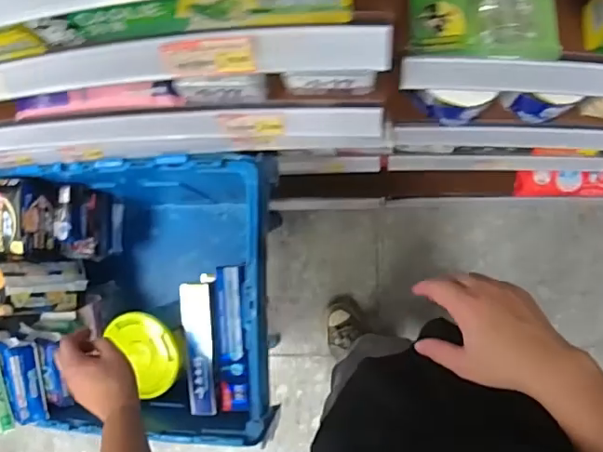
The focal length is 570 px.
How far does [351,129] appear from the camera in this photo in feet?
3.12

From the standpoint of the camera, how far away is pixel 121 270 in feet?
3.70

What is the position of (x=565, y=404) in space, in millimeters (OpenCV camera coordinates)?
(212, 144, 411)

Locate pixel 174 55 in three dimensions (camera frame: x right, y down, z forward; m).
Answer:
(-0.099, -0.131, 0.418)

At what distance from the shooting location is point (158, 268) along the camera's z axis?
1114 millimetres

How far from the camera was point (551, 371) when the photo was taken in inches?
16.55

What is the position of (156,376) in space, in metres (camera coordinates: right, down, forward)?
(-0.235, 0.237, 0.874)

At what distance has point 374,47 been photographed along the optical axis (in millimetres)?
397

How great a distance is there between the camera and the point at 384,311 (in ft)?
5.30

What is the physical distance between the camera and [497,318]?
44.6cm

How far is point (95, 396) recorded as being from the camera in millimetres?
648

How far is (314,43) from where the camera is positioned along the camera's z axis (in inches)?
15.87
